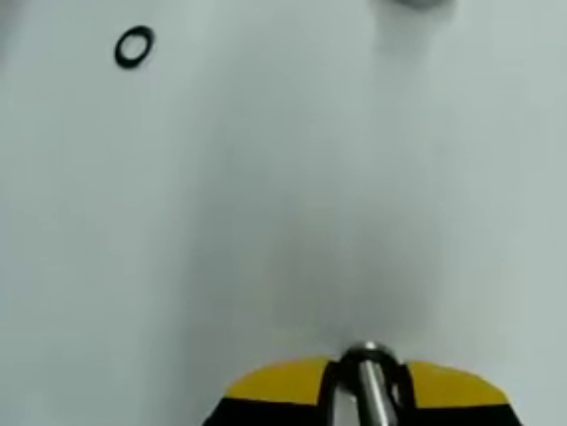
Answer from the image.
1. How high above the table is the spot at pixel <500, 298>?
Relative to the table, the height of the spot at pixel <500, 298> is 0.0 centimeters.
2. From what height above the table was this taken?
The camera is 14.0 centimeters above the table.
